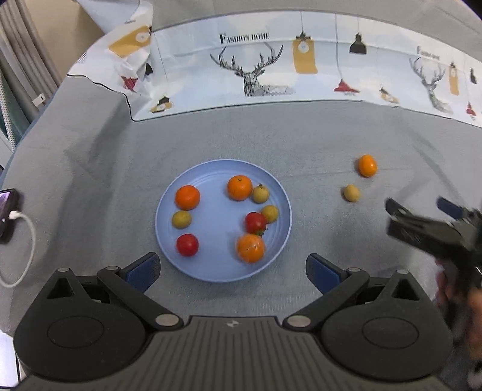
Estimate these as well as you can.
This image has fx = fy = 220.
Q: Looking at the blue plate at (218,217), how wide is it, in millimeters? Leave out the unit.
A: 198
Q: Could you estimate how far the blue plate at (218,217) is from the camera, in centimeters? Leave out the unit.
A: 33.5
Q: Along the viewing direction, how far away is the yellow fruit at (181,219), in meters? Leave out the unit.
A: 0.321
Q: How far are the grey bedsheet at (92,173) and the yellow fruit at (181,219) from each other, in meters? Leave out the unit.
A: 0.180
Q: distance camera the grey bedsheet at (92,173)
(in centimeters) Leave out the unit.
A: 32.5
